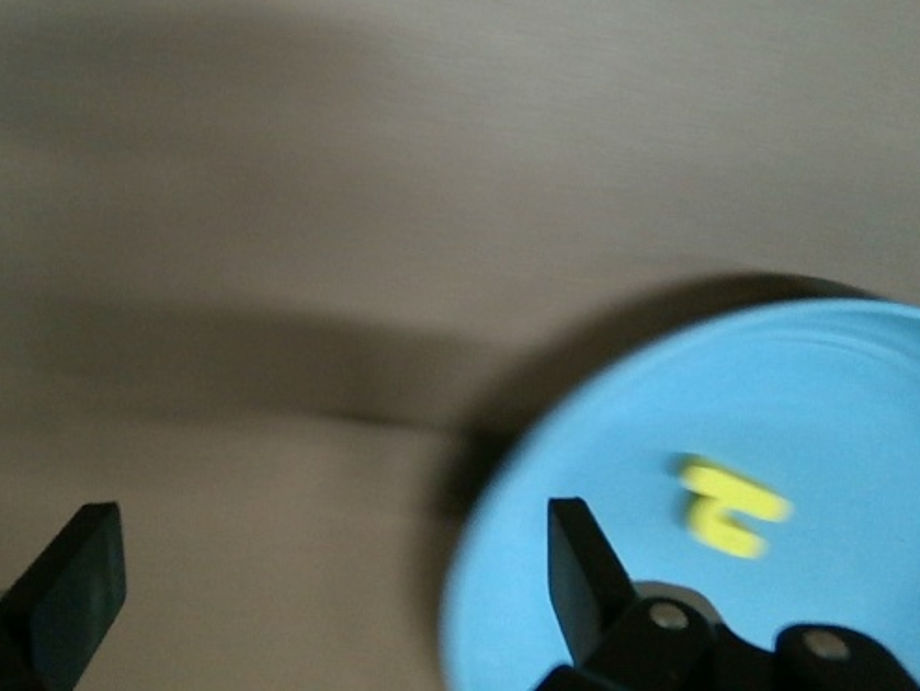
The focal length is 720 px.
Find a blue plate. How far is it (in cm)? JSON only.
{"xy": [827, 433], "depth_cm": 21.8}
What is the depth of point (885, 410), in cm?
21.6
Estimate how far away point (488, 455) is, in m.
0.218
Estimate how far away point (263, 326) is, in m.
0.204
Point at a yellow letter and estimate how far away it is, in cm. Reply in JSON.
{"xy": [729, 505], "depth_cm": 21.4}
